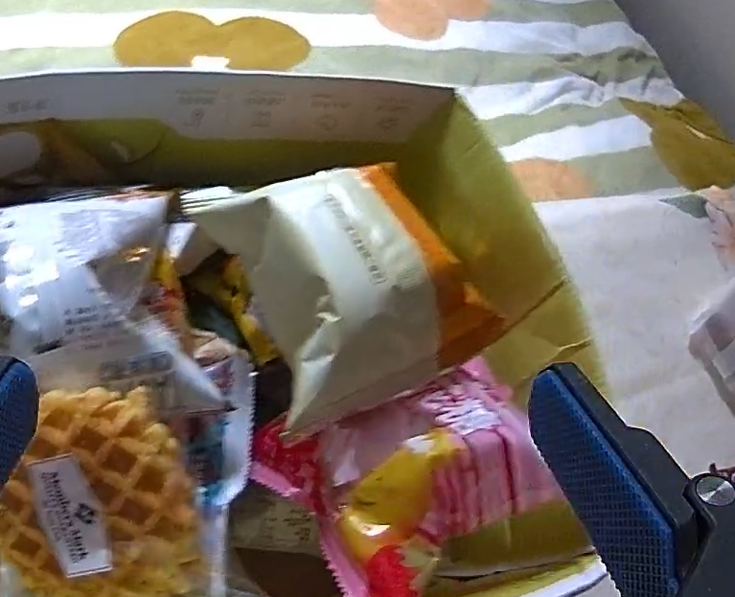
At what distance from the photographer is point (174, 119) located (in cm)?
27.0

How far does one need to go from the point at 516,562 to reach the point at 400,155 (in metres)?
0.222

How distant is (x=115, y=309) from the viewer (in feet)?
0.644

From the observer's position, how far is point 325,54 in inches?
29.01

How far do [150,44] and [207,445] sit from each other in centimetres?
61.8

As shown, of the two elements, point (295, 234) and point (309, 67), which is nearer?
point (295, 234)

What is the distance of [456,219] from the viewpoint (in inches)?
12.18

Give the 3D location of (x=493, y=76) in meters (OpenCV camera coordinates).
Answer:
(0.192, -0.319, 0.813)

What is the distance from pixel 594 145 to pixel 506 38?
24.1cm

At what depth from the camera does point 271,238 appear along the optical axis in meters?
0.218

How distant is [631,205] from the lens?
1.618 ft

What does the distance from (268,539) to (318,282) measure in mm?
138

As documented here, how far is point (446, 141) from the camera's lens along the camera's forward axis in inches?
12.07

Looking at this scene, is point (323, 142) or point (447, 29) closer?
point (323, 142)

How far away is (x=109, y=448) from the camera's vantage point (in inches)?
6.70

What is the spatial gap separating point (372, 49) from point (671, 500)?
2.582 ft

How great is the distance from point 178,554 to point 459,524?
0.096m

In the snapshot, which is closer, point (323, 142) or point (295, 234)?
point (295, 234)

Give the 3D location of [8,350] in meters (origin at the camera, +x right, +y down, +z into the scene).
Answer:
(-0.123, 0.022, 0.178)

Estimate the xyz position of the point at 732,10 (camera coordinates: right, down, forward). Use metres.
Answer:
(0.715, -0.495, 0.863)

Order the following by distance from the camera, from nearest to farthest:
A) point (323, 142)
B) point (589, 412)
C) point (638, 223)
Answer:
1. point (589, 412)
2. point (323, 142)
3. point (638, 223)

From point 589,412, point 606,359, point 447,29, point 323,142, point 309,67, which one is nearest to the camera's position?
point 589,412

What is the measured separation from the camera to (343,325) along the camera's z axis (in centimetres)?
20.0
